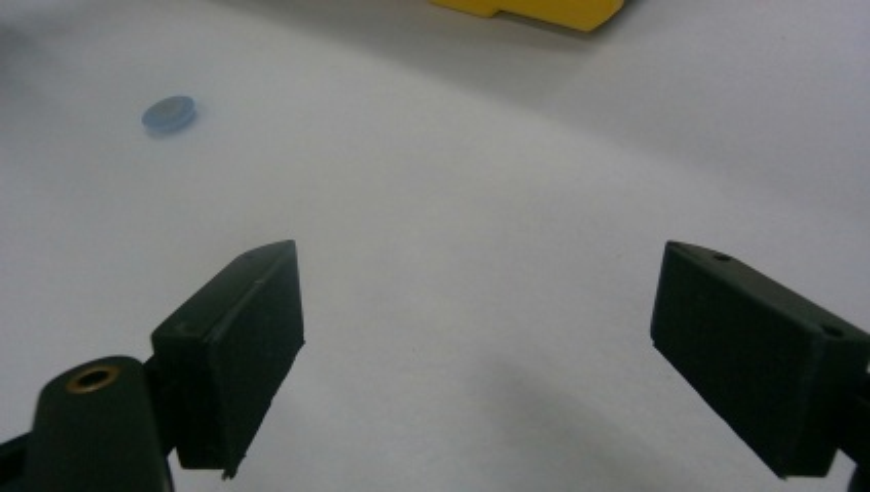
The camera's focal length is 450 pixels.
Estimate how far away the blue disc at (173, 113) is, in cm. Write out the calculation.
Real size: about 3.1 cm
Edges: (144, 128), (196, 102)
Size in pixels = sqrt((196 - 144)^2 + (128 - 102)^2) = 58 px
Distance from the camera = focal length * real size / size in pixels = 450 * 3.1 / 58 = 24.1 cm
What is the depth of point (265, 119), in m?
0.244
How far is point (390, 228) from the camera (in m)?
0.189
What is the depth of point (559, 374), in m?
0.146
